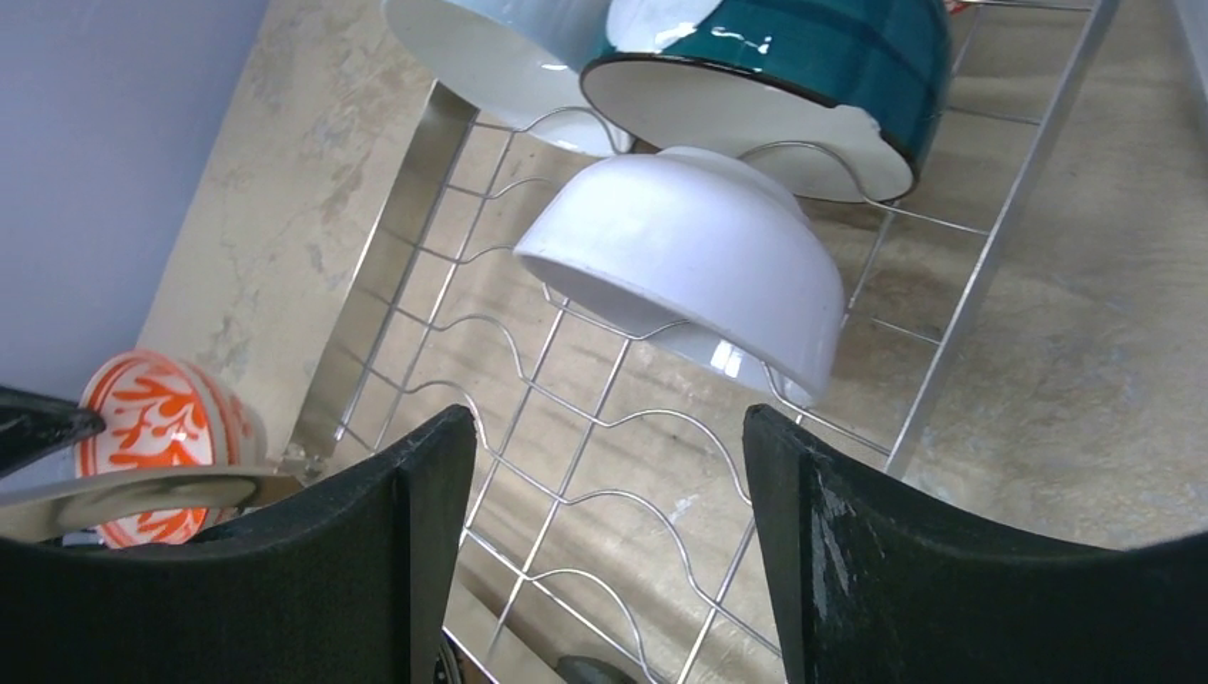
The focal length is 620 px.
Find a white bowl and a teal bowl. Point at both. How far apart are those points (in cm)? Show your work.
White bowl: at (673, 241), depth: about 16.0 cm
Teal bowl: at (841, 100), depth: about 14.8 cm
Difference in the image plane: about 5.1 cm
Depth difference = 16.0 - 14.8 = 1.2 cm
Distance = sqrt(difference in the image plane^2 + depth difference^2) = sqrt(5.1^2 + 1.2^2) = 5.2 cm
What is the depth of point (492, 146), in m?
0.411
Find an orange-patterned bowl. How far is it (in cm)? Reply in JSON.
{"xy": [183, 423], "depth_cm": 34.3}
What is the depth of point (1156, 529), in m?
0.196
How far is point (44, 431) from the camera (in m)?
0.329
